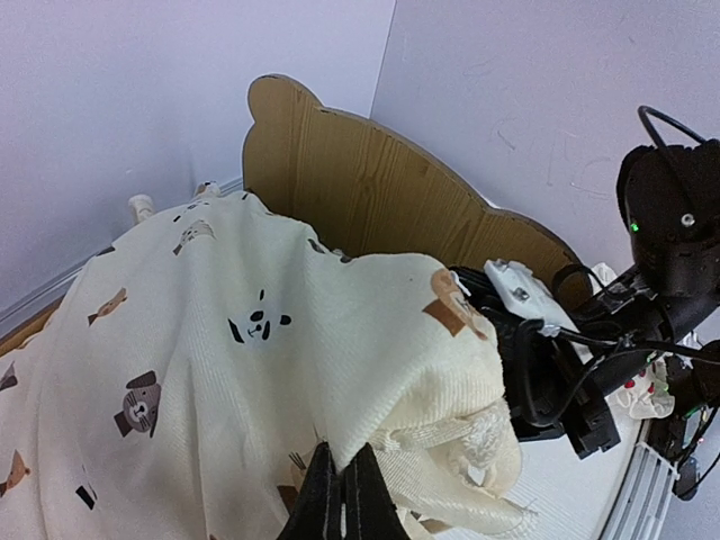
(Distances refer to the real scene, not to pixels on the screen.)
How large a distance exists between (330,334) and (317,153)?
0.844 ft

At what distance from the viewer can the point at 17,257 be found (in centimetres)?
38.2

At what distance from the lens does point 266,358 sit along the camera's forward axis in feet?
0.483

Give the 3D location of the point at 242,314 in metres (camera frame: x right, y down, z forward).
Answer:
(-0.048, 0.023, 0.167)

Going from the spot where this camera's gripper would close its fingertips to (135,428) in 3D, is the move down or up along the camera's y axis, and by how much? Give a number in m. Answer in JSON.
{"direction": "down", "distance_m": 0.031}

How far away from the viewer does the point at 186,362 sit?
0.508ft

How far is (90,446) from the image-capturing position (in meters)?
0.170

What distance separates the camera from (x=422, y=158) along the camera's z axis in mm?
265

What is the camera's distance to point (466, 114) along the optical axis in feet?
2.173

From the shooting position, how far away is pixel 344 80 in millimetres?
684

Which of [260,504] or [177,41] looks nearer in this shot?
[260,504]

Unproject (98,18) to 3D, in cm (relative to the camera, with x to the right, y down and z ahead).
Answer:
(-27.6, -27.0, 29.7)

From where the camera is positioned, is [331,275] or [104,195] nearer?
[331,275]

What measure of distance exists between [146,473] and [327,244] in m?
0.286

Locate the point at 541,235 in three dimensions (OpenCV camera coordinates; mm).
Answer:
(127, -19, 230)

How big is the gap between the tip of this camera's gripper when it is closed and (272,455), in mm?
42

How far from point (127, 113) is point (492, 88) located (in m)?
0.583

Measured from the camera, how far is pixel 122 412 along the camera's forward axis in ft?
0.555

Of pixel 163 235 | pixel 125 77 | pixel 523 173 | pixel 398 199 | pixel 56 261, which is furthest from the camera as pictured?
pixel 523 173

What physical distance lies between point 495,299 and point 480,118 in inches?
23.51

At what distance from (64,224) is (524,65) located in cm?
74.8

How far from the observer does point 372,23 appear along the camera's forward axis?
623mm

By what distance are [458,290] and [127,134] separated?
0.493 m

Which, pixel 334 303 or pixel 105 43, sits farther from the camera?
pixel 105 43

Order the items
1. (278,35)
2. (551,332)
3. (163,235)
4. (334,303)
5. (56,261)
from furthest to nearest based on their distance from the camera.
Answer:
(278,35) > (56,261) > (163,235) > (551,332) > (334,303)

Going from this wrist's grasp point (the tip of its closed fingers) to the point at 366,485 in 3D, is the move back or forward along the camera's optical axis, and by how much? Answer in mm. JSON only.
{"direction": "back", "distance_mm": 22}

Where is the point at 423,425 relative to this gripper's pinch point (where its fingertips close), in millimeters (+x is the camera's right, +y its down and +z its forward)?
(18, -14, -8)
